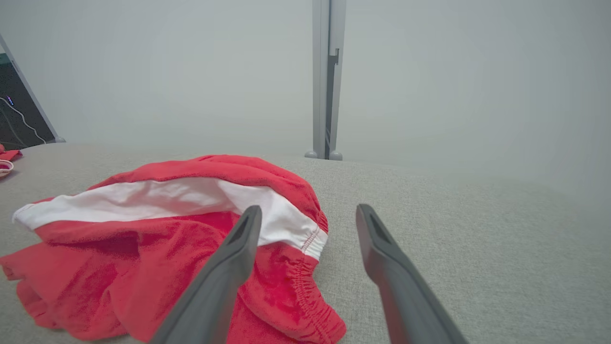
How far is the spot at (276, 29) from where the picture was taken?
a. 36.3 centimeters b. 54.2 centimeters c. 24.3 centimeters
b

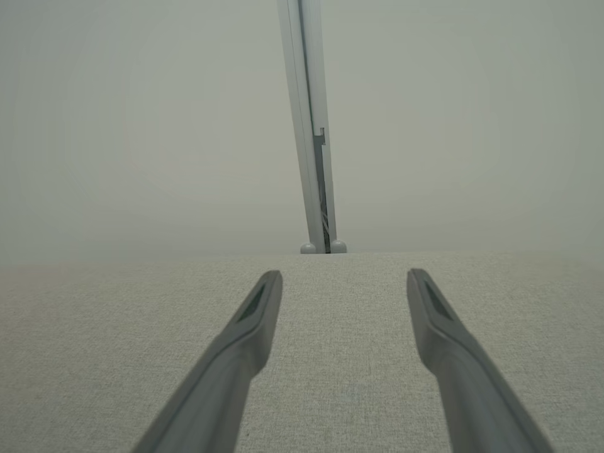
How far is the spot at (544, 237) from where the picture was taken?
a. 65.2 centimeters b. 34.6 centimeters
a

